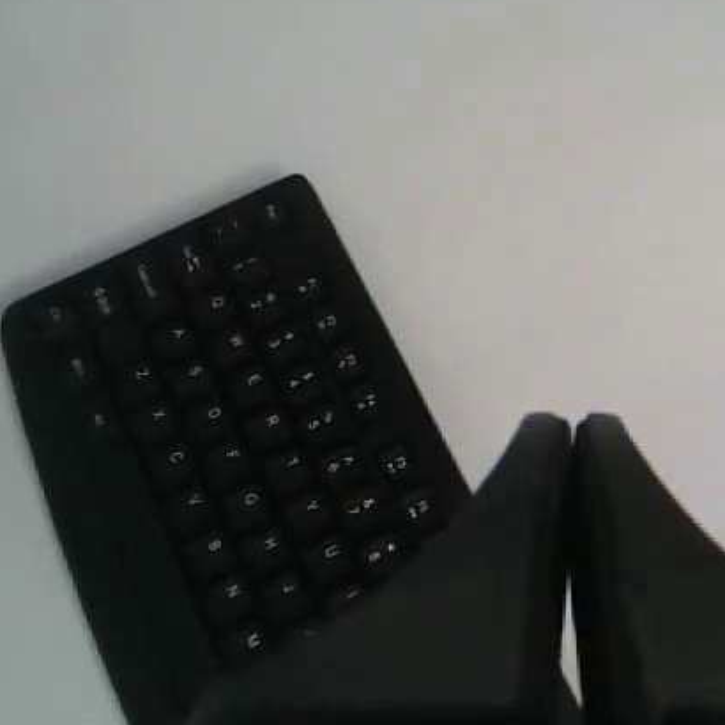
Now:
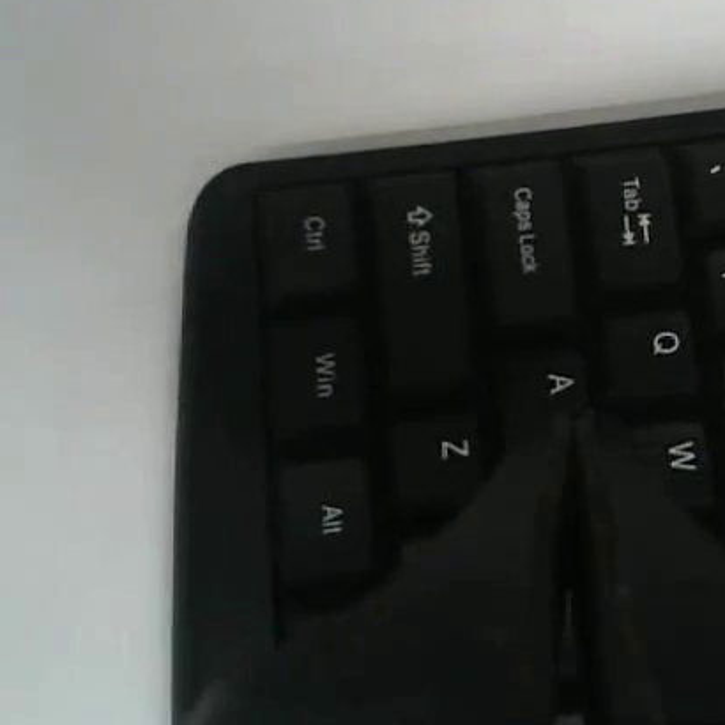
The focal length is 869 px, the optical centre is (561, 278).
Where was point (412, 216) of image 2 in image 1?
[96, 292]
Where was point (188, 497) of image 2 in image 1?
[34, 438]
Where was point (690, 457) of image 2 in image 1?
[240, 339]
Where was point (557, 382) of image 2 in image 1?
[178, 333]
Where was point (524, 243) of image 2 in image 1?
[147, 286]
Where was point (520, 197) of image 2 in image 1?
[141, 269]
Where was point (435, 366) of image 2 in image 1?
[124, 345]
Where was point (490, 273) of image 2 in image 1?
[137, 302]
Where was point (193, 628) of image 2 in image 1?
[52, 486]
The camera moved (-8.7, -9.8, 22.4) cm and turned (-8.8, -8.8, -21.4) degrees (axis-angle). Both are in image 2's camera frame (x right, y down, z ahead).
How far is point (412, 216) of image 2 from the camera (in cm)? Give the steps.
In image 1: (96, 292)
Lens distortion: small
Without the rotation = (96, 292) rotated by (8.8, 8.8, 21.4) degrees = (294, 24)
Shift in y = 24 - 216 = -192 px
Pixels from centre = 24 - 278 = -254 px
Depth = (focal length * move down - pixels from centre * move ahead) / shift = (869 * (-9.8) - (-254) * 22.4) / (-192) = (-8516.2 - (-5689.6)) / (-192) = -2826.6 / (-192) = 14.7 cm
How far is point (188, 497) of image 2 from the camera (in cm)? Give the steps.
In image 1: (34, 438)
Lens distortion: small
Without the rotation = (34, 438) rotated by (8.8, 8.8, 21.4) degrees = (204, 135)
Shift in y = 135 - 497 = -362 px
Pixels from centre = 135 - 278 = -143 px
Depth = (focal length * move down - pixels from centre * move ahead) / shift = (869 * (-9.8) - (-143) * 22.4) / (-362) = (-8516.2 - (-3203.2)) / (-362) = -5313 / (-362) = 14.7 cm
